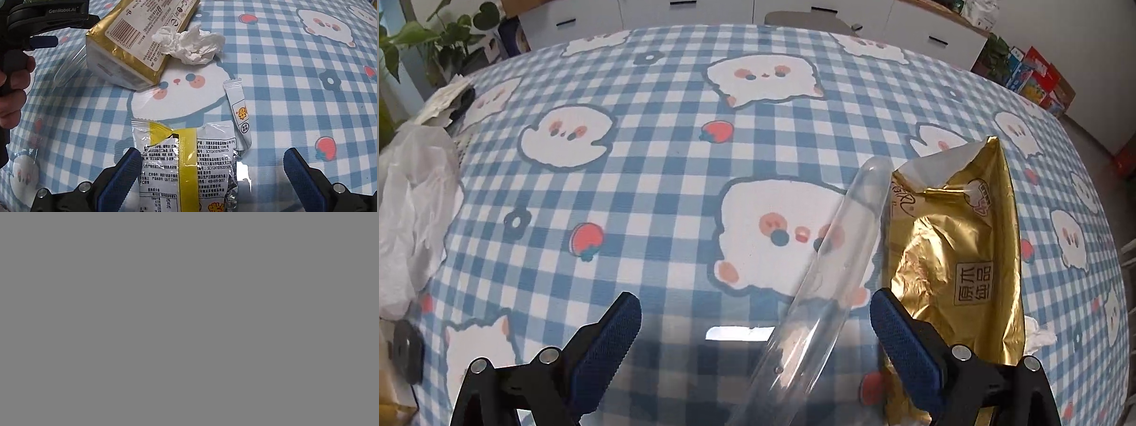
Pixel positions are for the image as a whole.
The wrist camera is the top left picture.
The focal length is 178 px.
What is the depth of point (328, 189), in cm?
6.4
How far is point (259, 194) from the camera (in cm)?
11.7
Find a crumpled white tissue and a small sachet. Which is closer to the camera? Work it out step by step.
Crumpled white tissue: pixel (192, 44), depth ≈ 16.1 cm
Small sachet: pixel (240, 115), depth ≈ 13.7 cm
Depths: 13.7 < 16.1
Answer: small sachet
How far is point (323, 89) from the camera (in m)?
0.16
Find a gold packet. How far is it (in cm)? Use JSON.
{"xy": [141, 29], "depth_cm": 15.1}
